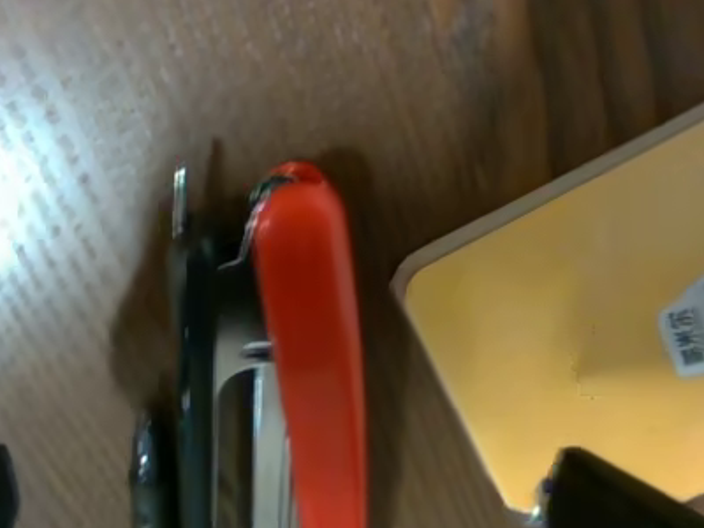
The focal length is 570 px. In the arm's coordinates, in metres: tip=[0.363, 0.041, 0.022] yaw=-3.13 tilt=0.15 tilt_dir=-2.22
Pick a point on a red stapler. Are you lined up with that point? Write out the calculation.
Red stapler: pixel (307, 363)
Spot straight below the gripper: (263, 425)
Gap right in the image ≈ 0.007 m
Gap up in the image ≈ 0.015 m
Image right, in the arm's axes = (cos(yaw), sin(yaw)) = (cos(-3.13), sin(-3.13)) = (-1.000, -0.012)
Image up, in the arm's axes = (-sin(yaw), cos(yaw)) = (0.012, -1.000)
Move = gap right * image right + gap up * image up = 0.007 * (-1.000, -0.012) + 0.015 * (0.012, -1.000) = (-0.007, -0.015) m
Target = tip + move = (0.363, 0.041) + (-0.007, -0.015) = (0.356, 0.026) m
Distance to move = sqrt((-0.007)^2 + (-0.015)^2) = 0.017 m
Lined up (within 0.02 m)? 0.017 < 0.02, so yes
